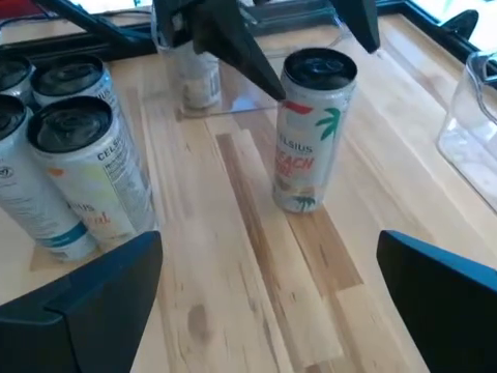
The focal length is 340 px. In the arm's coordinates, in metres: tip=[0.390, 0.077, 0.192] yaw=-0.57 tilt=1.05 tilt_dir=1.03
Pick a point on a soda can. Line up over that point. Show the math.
Soda can: pixel (76, 136)
Spot straight below the gripper: below the image
Error right in the image ≈ -0.118 m
Error up in the image ≈ 0.104 m
Image right, in the arm's axes = (cos(yaw), sin(yaw)) = (cos(-0.57), sin(-0.57)) = (0.842, -0.540)
Image up, in the arm's axes = (-sin(yaw), cos(yaw)) = (0.540, 0.842)
Move = error right × image right + error up × image up = -0.118 × (0.842, -0.540) + 0.104 × (0.540, 0.842) = (-0.043, 0.151) m
Goal = tip + move = (0.390, 0.077) + (-0.043, 0.151) = (0.347, 0.228) m
Length of the move = √((-0.043)² + 0.151²) = 0.157 m
Already lined up (within 0.02 m)? 0.157 ≥ 0.02, so no
